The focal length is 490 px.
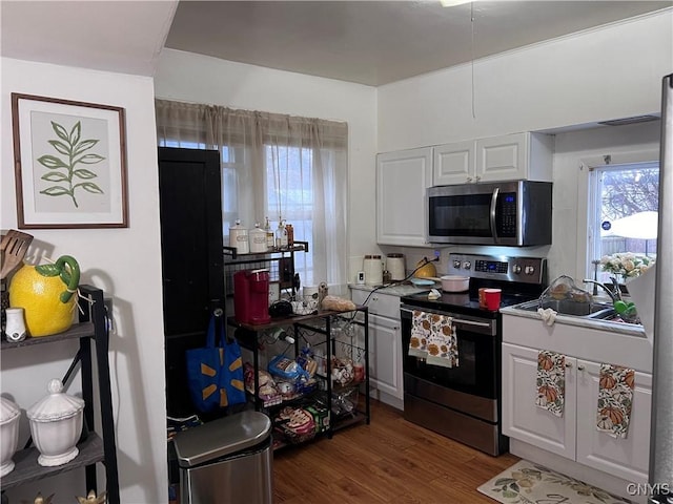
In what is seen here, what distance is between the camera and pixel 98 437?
1.53 metres

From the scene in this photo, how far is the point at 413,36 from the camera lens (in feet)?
9.35

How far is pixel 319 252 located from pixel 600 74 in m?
2.14

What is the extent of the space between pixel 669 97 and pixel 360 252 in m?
3.01

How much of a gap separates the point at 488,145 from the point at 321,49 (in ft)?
4.12

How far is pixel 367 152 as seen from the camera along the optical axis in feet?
13.4

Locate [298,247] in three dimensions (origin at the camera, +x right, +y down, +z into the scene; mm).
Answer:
(-261, -32, 3307)

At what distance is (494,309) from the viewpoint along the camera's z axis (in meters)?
2.90

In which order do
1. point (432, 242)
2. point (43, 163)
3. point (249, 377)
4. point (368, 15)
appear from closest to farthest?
point (43, 163) → point (368, 15) → point (249, 377) → point (432, 242)

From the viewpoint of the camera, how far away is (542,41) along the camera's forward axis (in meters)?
2.96

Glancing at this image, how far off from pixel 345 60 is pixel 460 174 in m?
1.11

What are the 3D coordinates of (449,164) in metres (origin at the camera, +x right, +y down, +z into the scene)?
(0.81, -0.63, 3.49)

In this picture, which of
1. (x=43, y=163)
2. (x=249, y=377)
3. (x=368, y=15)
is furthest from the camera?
(x=249, y=377)

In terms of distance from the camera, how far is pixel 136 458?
1814mm

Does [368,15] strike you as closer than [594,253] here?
Yes

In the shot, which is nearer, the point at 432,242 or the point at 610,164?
the point at 610,164

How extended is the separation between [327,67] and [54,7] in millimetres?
2453

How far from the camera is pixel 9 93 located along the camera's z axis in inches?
59.5

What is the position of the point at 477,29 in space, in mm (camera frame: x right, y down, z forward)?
(805, -1266, 2771)

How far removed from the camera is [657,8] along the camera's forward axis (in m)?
2.46

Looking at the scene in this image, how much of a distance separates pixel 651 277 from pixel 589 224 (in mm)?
2086

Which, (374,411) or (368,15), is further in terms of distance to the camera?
(374,411)

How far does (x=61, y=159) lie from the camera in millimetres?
1599
